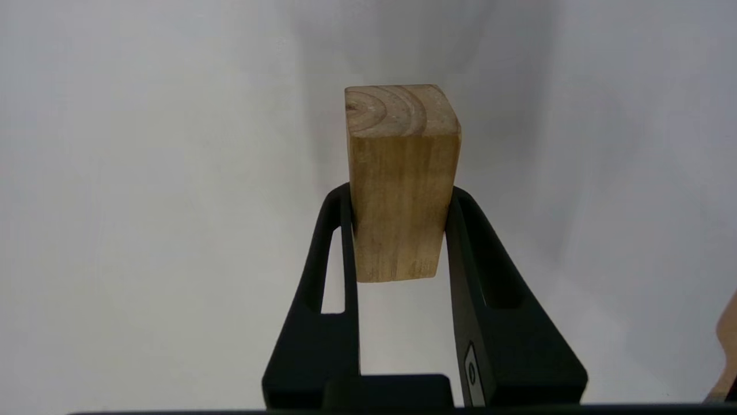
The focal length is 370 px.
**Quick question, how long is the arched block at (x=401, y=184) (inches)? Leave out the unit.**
2.5

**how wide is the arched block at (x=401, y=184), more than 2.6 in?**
No

